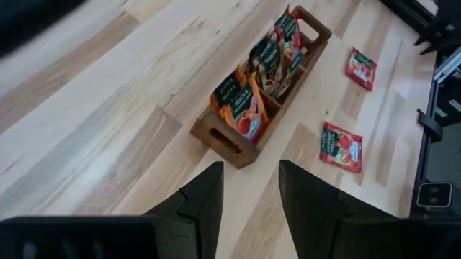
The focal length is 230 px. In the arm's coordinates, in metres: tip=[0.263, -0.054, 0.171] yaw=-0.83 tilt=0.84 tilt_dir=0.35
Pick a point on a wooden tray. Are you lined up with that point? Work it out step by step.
Wooden tray: at (212, 130)
Going straight down, the gripper lands at: (178, 207)
Gap right in the picture ≈ 0.022 m
Gap up in the picture ≈ 0.080 m
Picture right, in the arm's axes = (cos(yaw), sin(yaw)) = (cos(-0.83), sin(-0.83)) = (0.675, -0.738)
Picture up, in the arm's axes = (-sin(yaw), cos(yaw)) = (0.738, 0.675)
Move = gap right × picture right + gap up × picture up = 0.022 × (0.675, -0.738) + 0.080 × (0.738, 0.675) = (0.074, 0.038) m
Target = tip + move = (0.263, -0.054) + (0.074, 0.038) = (0.337, -0.016) m
Distance to move = √(0.074² + 0.038²) = 0.083 m
Lined up (within 0.02 m)? 0.083 ≥ 0.02, so no
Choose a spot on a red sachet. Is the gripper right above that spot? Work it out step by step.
Red sachet: at (341, 143)
Going straight down, the gripper lands at: (178, 207)
Gap right in the picture ≈ 0.238 m
Gap up in the picture ≈ 0.102 m
Picture right, in the arm's axes = (cos(yaw), sin(yaw)) = (cos(-0.83), sin(-0.83)) = (0.675, -0.738)
Picture up, in the arm's axes = (-sin(yaw), cos(yaw)) = (0.738, 0.675)
Move = gap right × picture right + gap up × picture up = 0.238 × (0.675, -0.738) + 0.102 × (0.738, 0.675) = (0.236, -0.107) m
Target = tip + move = (0.263, -0.054) + (0.236, -0.107) = (0.499, -0.161) m
Distance to move = √(0.236² + (-0.107)²) = 0.259 m
Lined up (within 0.02 m)? 0.259 ≥ 0.02, so no
